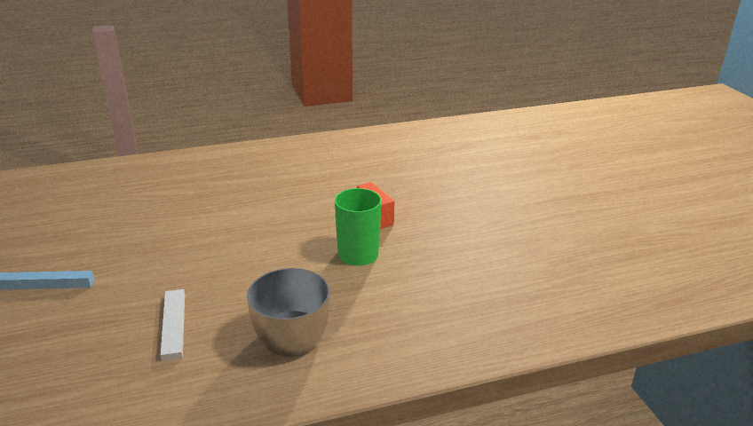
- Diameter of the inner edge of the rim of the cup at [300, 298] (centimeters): 7
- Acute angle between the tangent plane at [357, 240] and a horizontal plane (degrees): 88
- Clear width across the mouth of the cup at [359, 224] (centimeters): 5
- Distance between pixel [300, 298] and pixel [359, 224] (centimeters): 10
